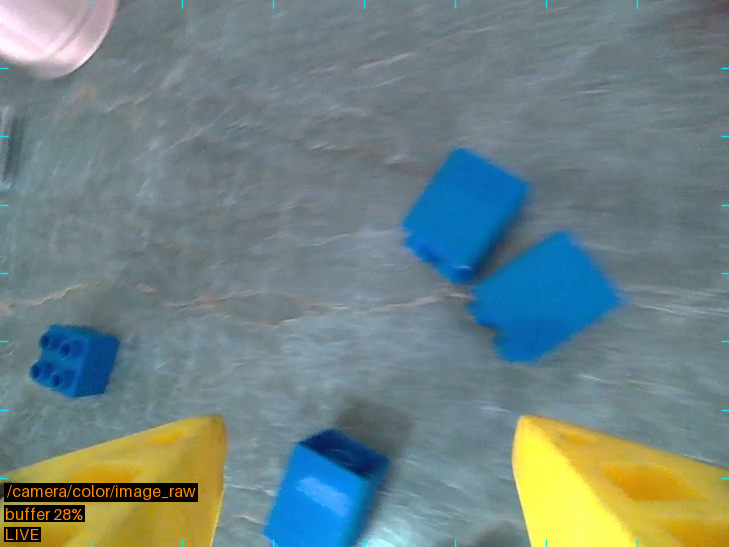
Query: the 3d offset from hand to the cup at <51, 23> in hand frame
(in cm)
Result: 19.3 cm left, 9.0 cm up and 23.8 cm forward
